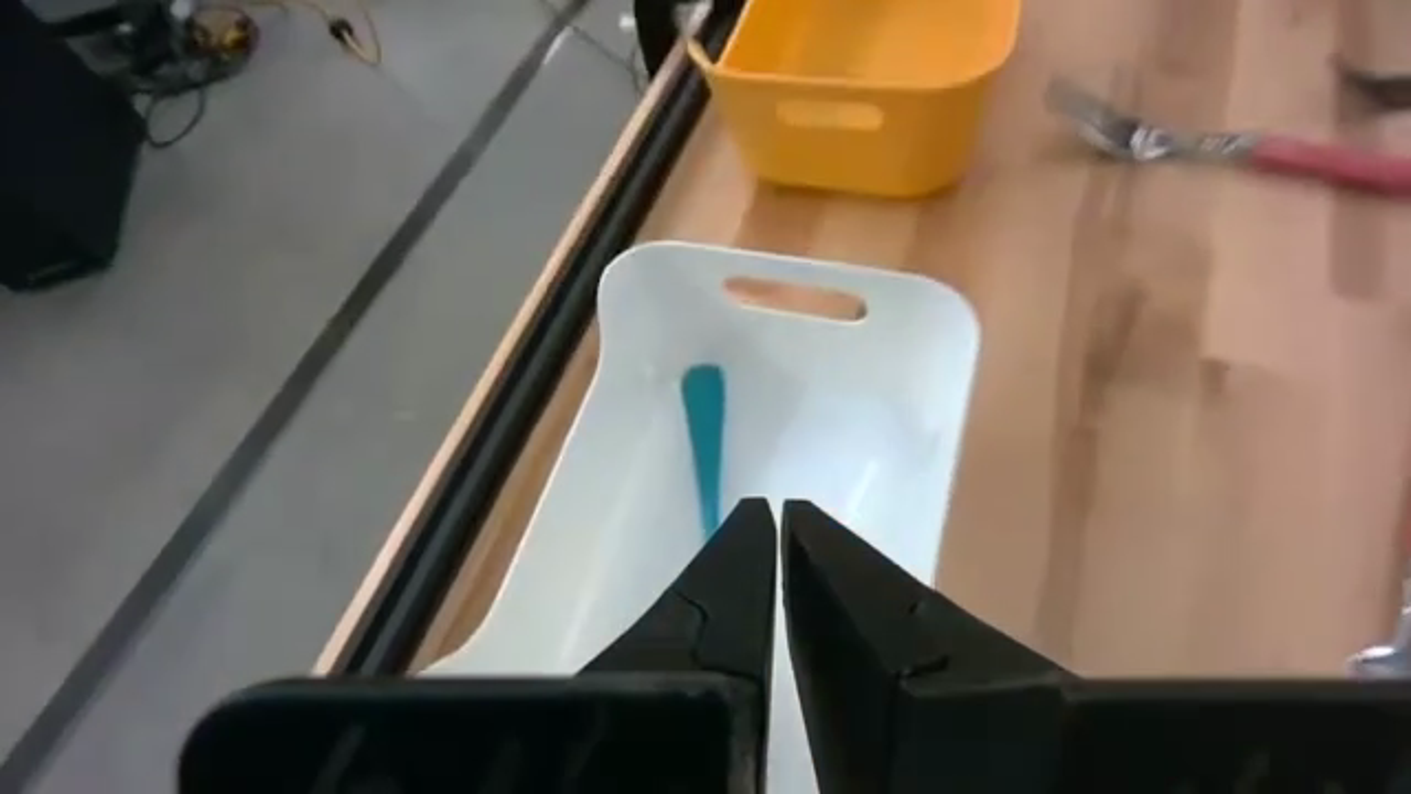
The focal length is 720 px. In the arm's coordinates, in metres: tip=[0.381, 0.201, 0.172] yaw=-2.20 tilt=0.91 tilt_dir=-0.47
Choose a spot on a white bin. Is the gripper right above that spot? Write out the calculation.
White bin: pixel (845, 389)
Spot straight below the gripper: (839, 707)
Gap right in the image ≈ 0.014 m
Gap up in the image ≈ 0.123 m
Image right, in the arm's axes = (cos(yaw), sin(yaw)) = (cos(-2.20), sin(-2.20)) = (-0.589, -0.808)
Image up, in the arm's axes = (-sin(yaw), cos(yaw)) = (0.808, -0.589)
Move = gap right * image right + gap up * image up = 0.014 * (-0.589, -0.808) + 0.123 * (0.808, -0.589) = (0.091, -0.084) m
Goal = tip + move = (0.381, 0.201) + (0.091, -0.084) = (0.472, 0.117) m
Distance to move = sqrt(0.091^2 + (-0.084)^2) = 0.124 m
Lined up (within 0.02 m)? 0.124 >= 0.02, so no
